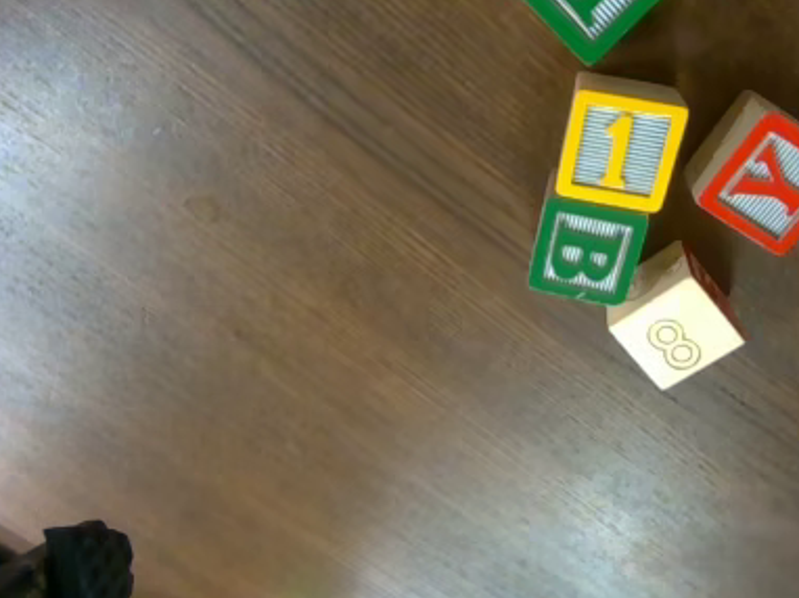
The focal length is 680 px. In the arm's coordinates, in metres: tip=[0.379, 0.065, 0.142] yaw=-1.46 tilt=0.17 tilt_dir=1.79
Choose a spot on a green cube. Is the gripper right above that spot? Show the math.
Green cube: at (590, 239)
Where the gripper would land: (528, 244)
Offset right in the image: about 0.019 m
Offset up in the image: about 0.004 m
Image right, in the arm's axes = (cos(yaw), sin(yaw)) = (cos(-1.46), sin(-1.46)) = (0.111, -0.994)
Image up, in the arm's axes = (-sin(yaw), cos(yaw)) = (0.994, 0.111)
Move = offset right * image right + offset up * image up = 0.019 * (0.111, -0.994) + 0.004 * (0.994, 0.111) = (0.006, -0.018) m
New position = tip + move = (0.379, 0.065) + (0.006, -0.018) = (0.385, 0.047) m
Length of the move = sqrt(0.006^2 + (-0.018)^2) = 0.019 m
Lined up (within 0.02 m)? 0.019 < 0.02, so yes
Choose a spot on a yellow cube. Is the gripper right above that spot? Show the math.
Yellow cube: at (626, 116)
Where the gripper would land: (528, 244)
Offset right in the image: about 0.025 m
Offset up in the image: about 0.040 m
Image right, in the arm's axes = (cos(yaw), sin(yaw)) = (cos(-1.46), sin(-1.46)) = (0.111, -0.994)
Image up, in the arm's axes = (-sin(yaw), cos(yaw)) = (0.994, 0.111)
Move = offset right * image right + offset up * image up = 0.025 * (0.111, -0.994) + 0.040 * (0.994, 0.111) = (0.043, -0.020) m
New position = tip + move = (0.379, 0.065) + (0.043, -0.020) = (0.422, 0.045) m
Length of the move = sqrt(0.043^2 + (-0.020)^2) = 0.047 m
Lined up (within 0.02 m)? 0.047 >= 0.02, so no
